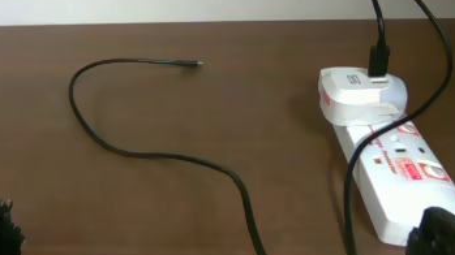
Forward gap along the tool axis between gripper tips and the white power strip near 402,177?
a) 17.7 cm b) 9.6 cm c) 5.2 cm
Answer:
a
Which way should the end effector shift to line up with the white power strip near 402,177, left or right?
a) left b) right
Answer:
b
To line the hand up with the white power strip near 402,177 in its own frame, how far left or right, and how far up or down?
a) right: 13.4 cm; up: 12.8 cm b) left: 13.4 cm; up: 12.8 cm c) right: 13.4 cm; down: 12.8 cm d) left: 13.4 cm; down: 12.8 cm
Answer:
c
